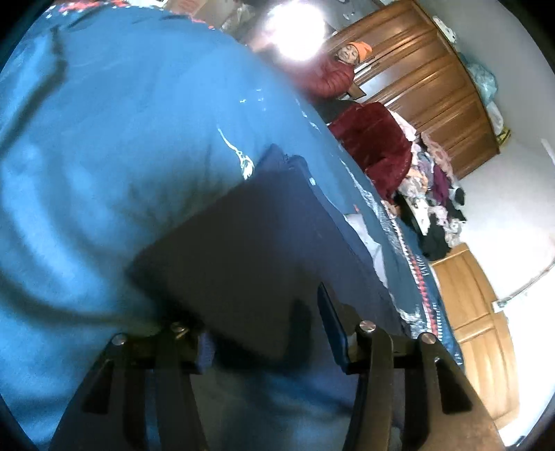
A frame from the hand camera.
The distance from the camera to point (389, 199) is 151.0 cm.
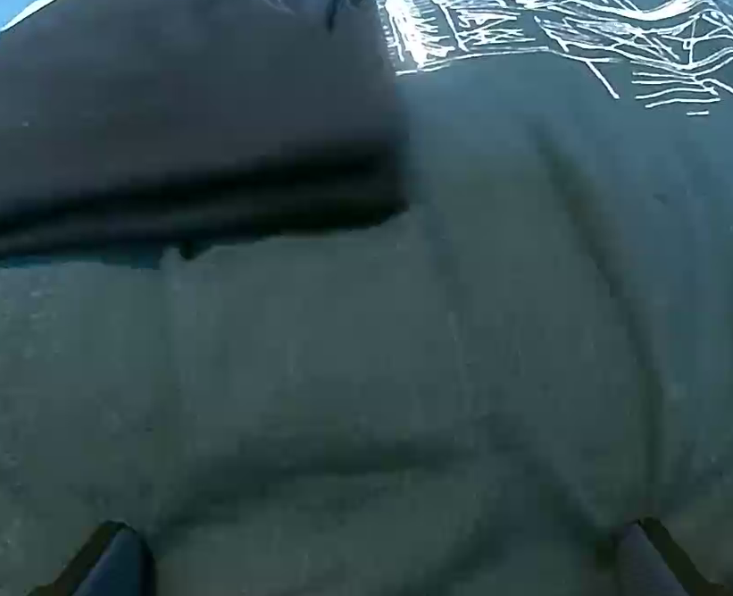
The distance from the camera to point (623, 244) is 12.5 cm.
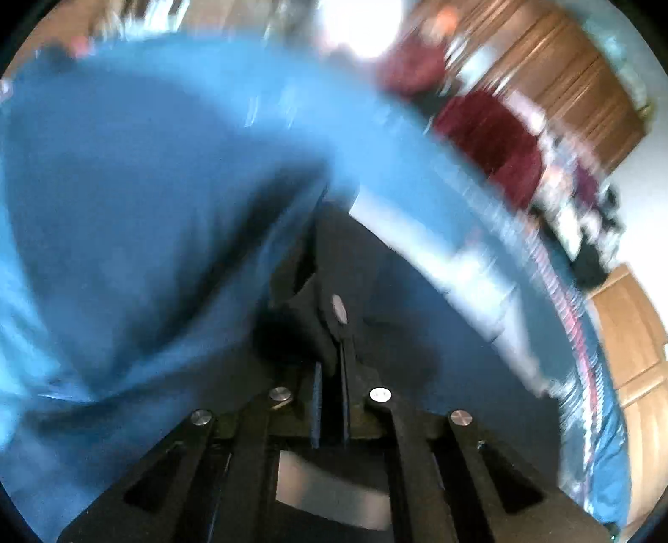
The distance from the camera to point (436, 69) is 98.7 cm.
